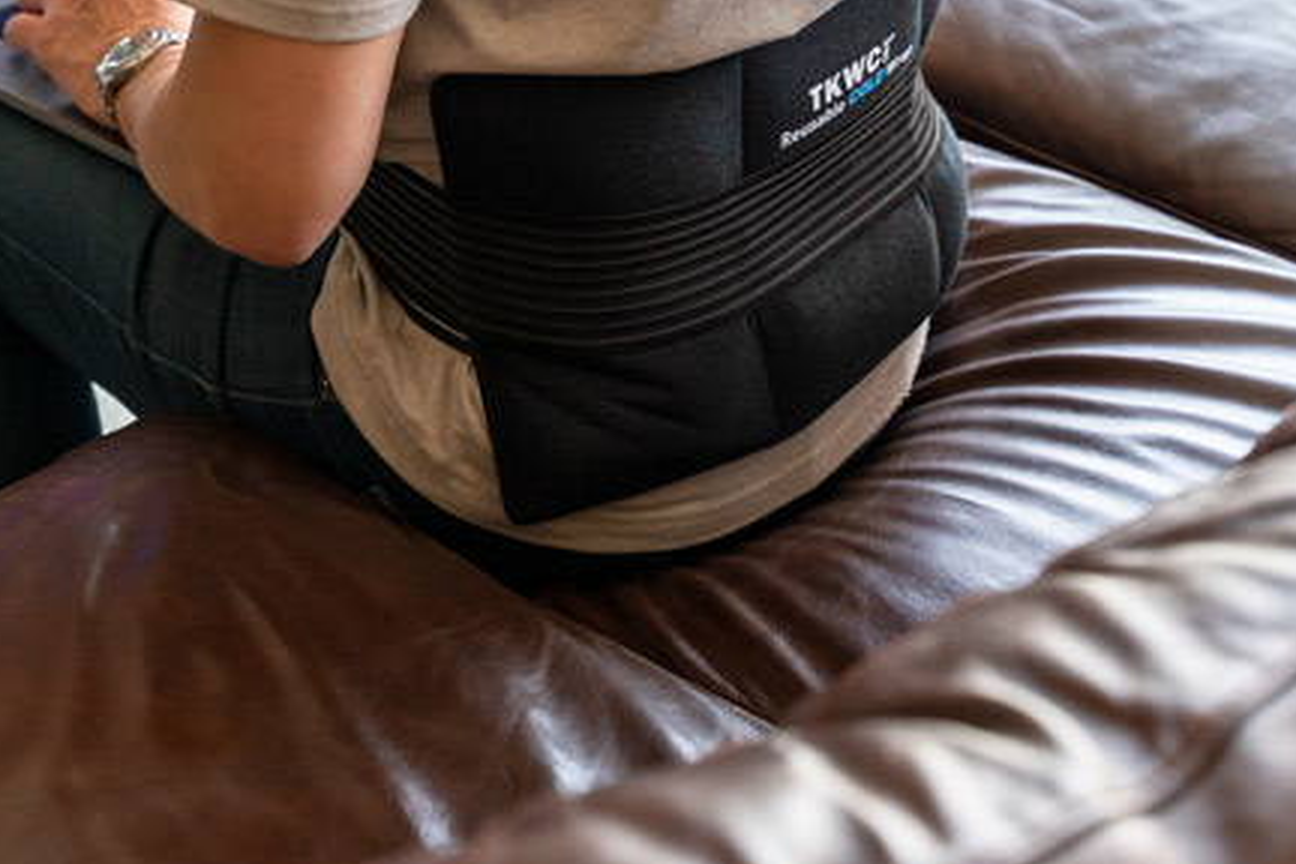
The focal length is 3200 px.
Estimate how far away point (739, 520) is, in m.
1.76
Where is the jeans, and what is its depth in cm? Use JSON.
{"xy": [70, 310], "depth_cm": 190.6}
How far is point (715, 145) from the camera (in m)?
1.60
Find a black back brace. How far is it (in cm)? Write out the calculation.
Location: (676, 244)
Edge pixels: (454, 346), (940, 124)
Apparent size = √((940 - 454)² + (346 - 124)²) = 534 px
Actual size ≈ 27.5 cm
Depth = focal length × actual size / apparent size = 3200 × 27.5 / 534 = 164.8 cm
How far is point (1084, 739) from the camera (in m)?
1.17
